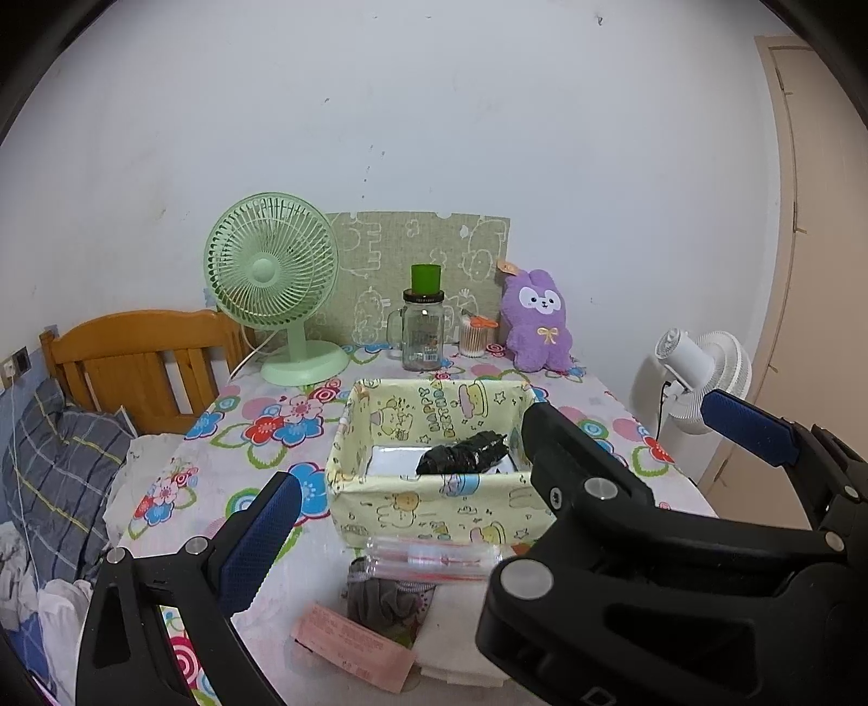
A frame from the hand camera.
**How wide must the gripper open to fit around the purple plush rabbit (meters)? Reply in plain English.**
Something like 0.132 metres.

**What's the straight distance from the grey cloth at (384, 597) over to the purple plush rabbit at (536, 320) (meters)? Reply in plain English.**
About 0.536 metres apart.

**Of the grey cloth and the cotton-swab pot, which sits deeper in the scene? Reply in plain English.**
The cotton-swab pot, it's more distant.

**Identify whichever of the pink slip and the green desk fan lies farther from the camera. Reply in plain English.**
The green desk fan is farther.

